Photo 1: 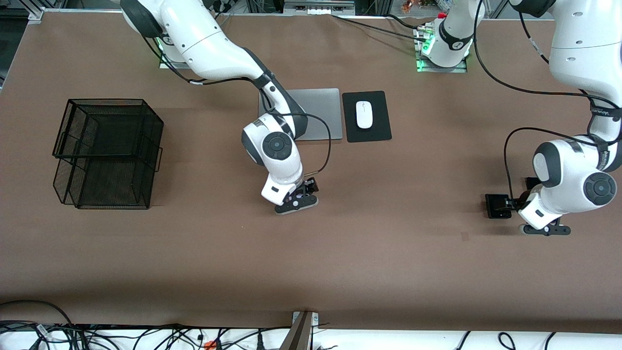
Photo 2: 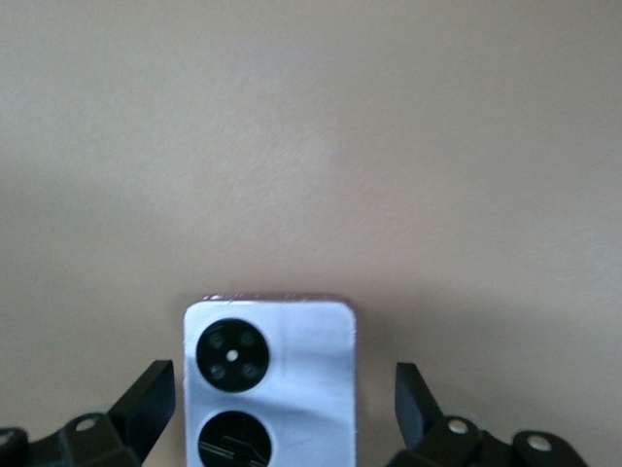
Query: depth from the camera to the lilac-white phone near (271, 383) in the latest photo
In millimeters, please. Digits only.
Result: 155
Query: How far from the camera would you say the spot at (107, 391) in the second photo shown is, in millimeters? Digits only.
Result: 178
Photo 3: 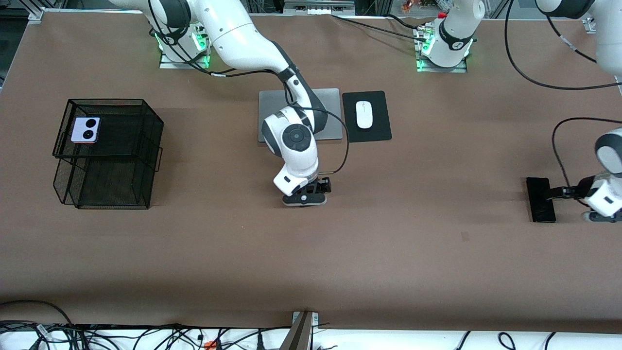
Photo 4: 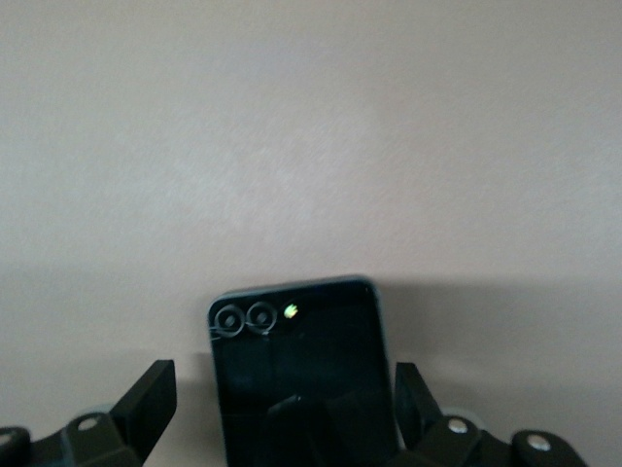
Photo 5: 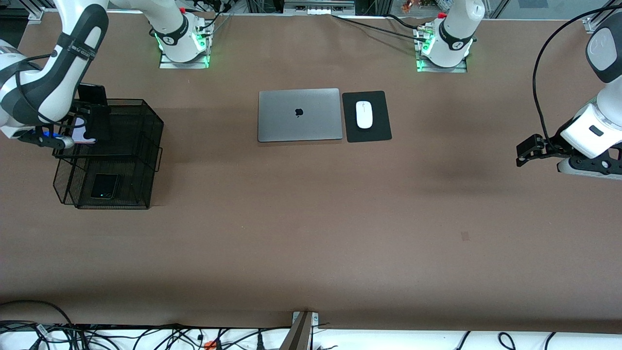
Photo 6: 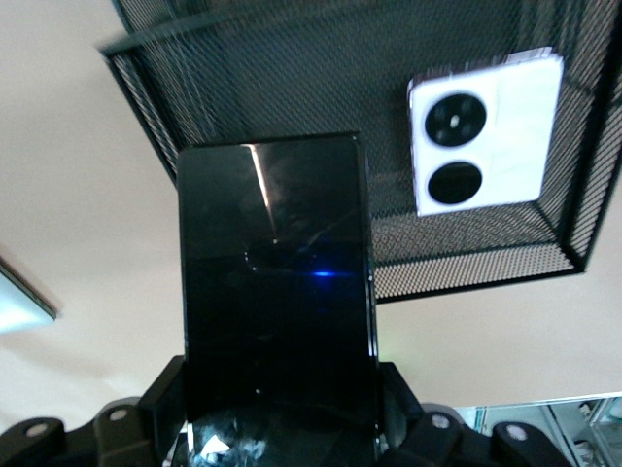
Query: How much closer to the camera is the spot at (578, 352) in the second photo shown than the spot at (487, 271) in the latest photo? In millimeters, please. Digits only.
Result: 101
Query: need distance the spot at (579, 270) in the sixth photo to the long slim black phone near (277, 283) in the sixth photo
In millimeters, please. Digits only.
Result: 228
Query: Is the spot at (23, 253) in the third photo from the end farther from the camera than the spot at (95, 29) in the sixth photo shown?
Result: No.
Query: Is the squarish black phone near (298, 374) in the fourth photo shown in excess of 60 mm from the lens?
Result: Yes.
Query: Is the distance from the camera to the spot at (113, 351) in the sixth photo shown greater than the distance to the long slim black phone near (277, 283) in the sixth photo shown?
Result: Yes.
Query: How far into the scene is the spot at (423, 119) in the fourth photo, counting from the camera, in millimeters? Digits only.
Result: 168
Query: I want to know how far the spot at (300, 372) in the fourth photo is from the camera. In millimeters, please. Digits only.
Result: 156
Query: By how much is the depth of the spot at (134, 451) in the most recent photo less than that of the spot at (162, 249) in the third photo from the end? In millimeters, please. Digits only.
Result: 84
